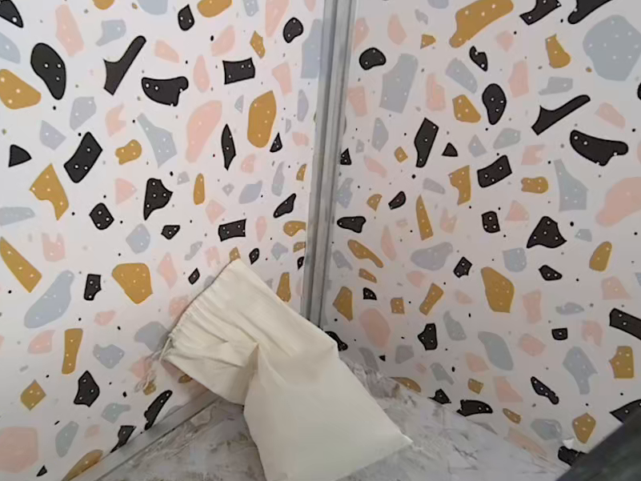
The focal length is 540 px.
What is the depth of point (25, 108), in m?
0.450
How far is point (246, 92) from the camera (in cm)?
64.8
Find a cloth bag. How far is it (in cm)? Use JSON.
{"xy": [242, 344], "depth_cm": 66.9}
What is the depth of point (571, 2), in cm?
57.2
